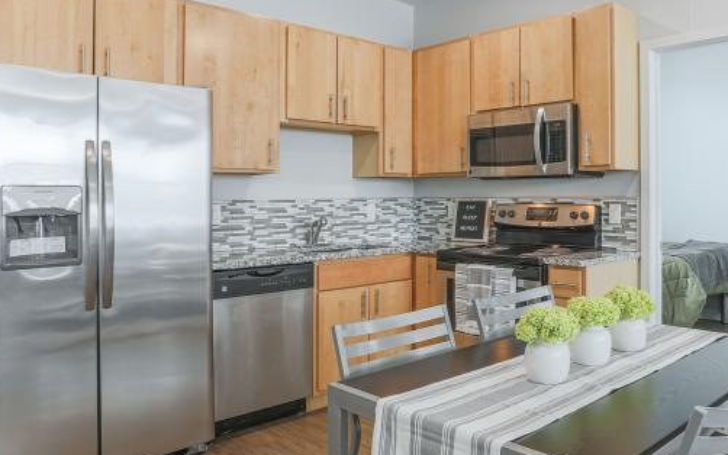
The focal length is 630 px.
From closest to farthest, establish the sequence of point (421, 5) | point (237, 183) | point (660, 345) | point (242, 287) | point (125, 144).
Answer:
point (660, 345), point (125, 144), point (242, 287), point (237, 183), point (421, 5)

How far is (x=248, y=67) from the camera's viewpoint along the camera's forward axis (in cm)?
372

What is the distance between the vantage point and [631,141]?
11.7 ft

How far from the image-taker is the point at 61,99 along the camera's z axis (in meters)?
2.71

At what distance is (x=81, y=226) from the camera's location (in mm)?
2780

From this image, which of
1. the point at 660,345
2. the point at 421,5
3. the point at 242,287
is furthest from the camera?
the point at 421,5

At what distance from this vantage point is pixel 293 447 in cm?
327

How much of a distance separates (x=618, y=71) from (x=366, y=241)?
84.9 inches

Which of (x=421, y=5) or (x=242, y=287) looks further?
(x=421, y=5)

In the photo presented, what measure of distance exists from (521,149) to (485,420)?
274 cm

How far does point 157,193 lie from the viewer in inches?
117

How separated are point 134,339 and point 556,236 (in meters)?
2.54

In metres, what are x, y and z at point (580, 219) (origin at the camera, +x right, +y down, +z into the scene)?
(1.36, -0.05, 3.85)

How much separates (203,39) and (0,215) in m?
1.45

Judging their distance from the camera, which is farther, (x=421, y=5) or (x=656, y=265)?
(x=421, y=5)

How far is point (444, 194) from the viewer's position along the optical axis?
4.81 meters

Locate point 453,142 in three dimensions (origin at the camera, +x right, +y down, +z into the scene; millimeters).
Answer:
(627, -592, 4349)

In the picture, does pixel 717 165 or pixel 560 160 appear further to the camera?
pixel 717 165

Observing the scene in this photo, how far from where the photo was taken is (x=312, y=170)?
4.45 m

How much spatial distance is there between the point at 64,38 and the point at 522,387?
271cm

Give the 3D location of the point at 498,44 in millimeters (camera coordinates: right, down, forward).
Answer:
(877, -1197, 4022)

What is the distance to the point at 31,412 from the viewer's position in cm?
271

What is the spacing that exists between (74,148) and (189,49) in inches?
39.9
